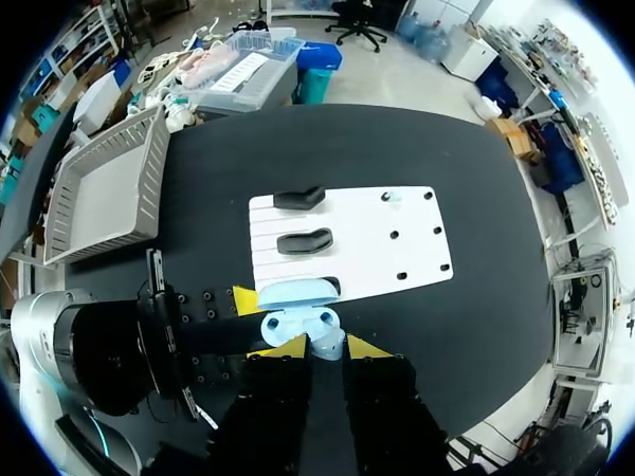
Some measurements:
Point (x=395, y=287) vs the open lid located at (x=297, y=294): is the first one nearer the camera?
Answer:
no
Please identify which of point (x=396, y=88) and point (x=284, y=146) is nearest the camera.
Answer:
The closer one is point (x=284, y=146).
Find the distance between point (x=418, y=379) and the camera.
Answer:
Depth: 10.7 in.
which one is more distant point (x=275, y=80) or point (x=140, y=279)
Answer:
Point (x=275, y=80) is the more distant one.
